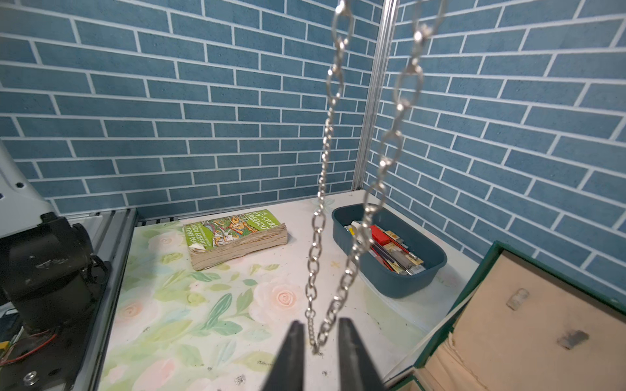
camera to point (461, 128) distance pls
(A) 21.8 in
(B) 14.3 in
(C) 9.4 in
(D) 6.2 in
A
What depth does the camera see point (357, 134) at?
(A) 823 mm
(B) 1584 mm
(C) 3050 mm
A
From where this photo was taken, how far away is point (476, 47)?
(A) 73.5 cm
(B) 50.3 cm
B
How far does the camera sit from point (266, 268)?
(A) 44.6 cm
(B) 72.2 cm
A
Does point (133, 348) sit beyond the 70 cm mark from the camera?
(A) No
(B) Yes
A
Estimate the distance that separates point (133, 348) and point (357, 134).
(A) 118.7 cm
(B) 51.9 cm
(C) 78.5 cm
C
